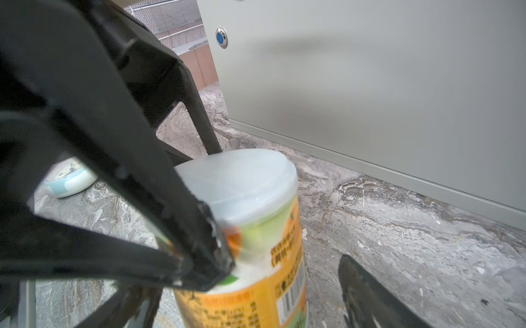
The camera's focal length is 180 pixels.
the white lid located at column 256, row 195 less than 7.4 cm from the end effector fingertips Yes.
